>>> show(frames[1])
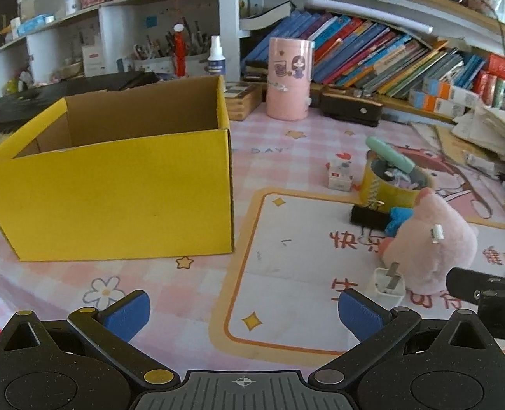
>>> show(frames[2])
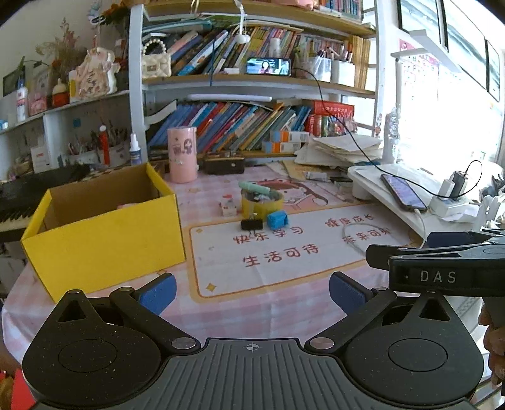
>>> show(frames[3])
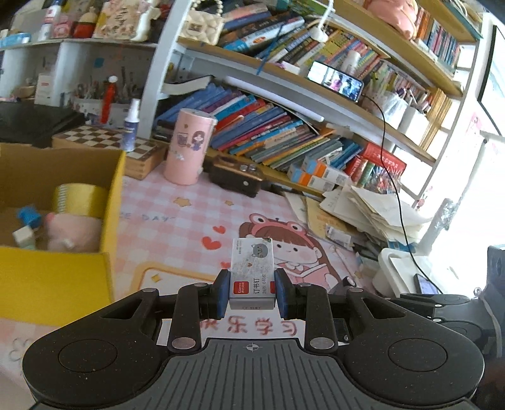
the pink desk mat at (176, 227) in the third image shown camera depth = 38.5 cm.
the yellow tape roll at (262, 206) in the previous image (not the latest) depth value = 46.2 cm.
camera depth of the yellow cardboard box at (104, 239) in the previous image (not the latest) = 26.4 cm.
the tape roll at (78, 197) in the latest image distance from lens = 23.3 cm.
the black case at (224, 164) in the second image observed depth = 71.7 cm.
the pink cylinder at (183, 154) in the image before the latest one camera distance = 62.4 cm.
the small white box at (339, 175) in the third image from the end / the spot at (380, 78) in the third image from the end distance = 44.9 cm.
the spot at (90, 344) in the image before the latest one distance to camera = 5.0 cm.
